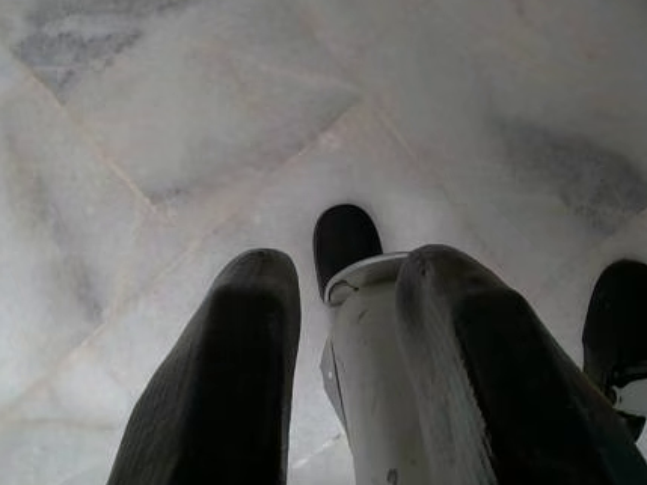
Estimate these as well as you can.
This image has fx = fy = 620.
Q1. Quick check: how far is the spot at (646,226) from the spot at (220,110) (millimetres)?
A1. They're about 477 millimetres apart.

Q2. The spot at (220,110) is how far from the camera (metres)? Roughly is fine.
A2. The spot at (220,110) sits about 0.65 metres away.

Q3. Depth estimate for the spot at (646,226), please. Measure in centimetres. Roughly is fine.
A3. About 67 centimetres.

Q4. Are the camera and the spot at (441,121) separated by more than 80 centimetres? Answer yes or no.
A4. No.

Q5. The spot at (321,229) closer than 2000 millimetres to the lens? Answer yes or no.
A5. Yes.

